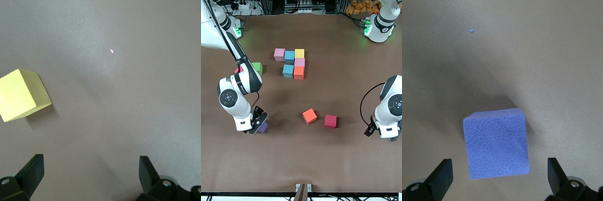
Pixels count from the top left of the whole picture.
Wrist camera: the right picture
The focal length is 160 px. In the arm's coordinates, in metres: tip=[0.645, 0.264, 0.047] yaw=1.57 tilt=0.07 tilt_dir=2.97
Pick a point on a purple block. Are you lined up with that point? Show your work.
Purple block: at (496, 143)
Spot straight below the gripper: (500, 160)
Gap right in the image: about -0.003 m
Gap up in the image: about 0.019 m
Image right, in the arm's axes = (cos(yaw), sin(yaw)) = (cos(1.57), sin(1.57)) = (0.001, 1.000)
Image up, in the arm's axes = (-sin(yaw), cos(yaw)) = (-1.000, 0.001)
Move = gap right * image right + gap up * image up = -0.003 * (0.001, 1.000) + 0.019 * (-1.000, 0.001) = (-0.019, -0.003) m
Goal = tip + move = (0.645, 0.264) + (-0.019, -0.003) = (0.626, 0.261) m
Length of the move = sqrt((-0.019)^2 + (-0.003)^2) = 0.019 m
Lined up (within 0.02 m)? 0.019 < 0.02, so yes
